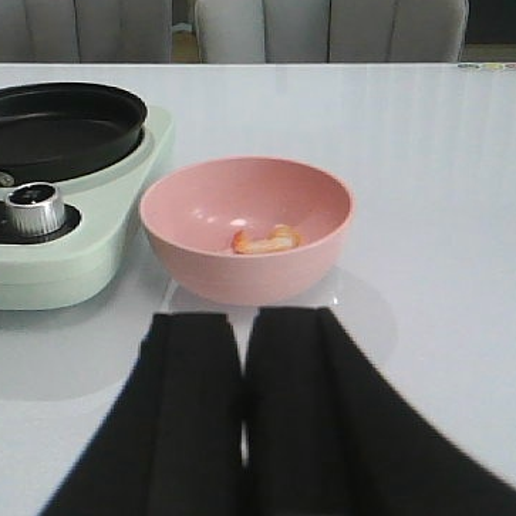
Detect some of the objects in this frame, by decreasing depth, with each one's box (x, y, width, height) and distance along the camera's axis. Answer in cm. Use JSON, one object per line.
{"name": "pink bowl", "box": [139, 156, 215, 150], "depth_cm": 46.7}
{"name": "orange shrimp", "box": [232, 225, 69, 29], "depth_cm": 45.1}

